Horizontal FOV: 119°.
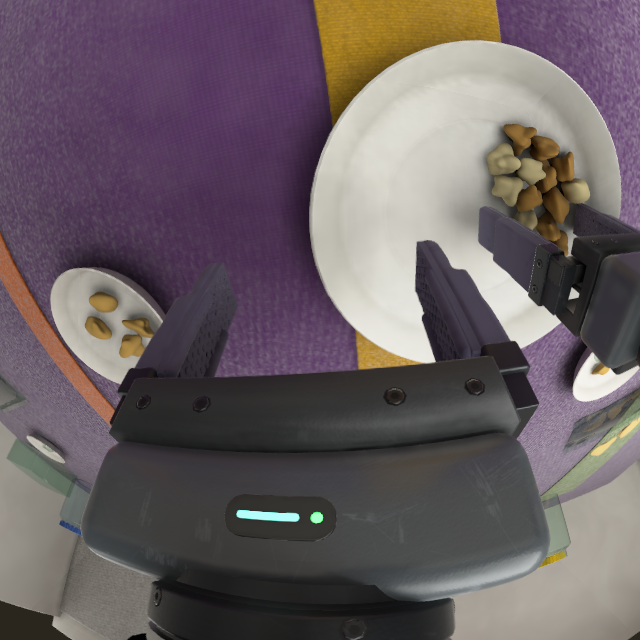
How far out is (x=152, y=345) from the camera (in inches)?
3.98

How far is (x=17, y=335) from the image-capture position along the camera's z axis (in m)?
0.335

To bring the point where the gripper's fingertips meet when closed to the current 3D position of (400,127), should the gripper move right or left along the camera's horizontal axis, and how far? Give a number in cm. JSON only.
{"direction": "right", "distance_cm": 5.3}

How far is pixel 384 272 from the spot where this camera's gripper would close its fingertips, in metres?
0.108

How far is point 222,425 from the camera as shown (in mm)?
61

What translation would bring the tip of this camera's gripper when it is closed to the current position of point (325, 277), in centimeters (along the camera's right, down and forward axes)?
(0.3, -0.7, 6.0)

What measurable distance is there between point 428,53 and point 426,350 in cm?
23.0

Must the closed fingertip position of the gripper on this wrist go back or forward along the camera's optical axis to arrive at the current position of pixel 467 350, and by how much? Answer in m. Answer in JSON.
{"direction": "back", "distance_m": 0.070}

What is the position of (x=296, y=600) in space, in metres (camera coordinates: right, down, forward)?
(-0.003, 0.039, 0.030)

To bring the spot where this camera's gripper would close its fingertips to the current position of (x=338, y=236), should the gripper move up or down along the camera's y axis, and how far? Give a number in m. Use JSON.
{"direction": "up", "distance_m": 0.037}

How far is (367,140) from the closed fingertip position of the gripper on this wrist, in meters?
0.102

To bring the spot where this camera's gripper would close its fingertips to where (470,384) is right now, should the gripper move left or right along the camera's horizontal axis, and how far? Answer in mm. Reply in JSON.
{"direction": "right", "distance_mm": 32}

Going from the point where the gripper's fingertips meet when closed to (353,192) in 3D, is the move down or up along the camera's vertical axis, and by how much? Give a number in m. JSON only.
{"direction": "up", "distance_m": 0.066}

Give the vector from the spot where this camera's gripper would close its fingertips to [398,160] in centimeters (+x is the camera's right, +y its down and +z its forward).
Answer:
(5.5, -8.9, 3.9)

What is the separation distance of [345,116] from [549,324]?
0.251 metres

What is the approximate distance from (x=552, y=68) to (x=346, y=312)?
9.17 inches

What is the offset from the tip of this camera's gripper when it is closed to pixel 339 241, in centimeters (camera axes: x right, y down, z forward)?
(1.4, -3.4, 6.4)

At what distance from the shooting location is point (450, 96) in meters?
0.154

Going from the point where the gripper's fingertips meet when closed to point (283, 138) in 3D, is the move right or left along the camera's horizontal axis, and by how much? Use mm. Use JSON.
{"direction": "left", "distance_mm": 26}

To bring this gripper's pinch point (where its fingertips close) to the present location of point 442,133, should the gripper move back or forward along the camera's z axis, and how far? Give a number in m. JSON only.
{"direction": "forward", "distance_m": 0.025}
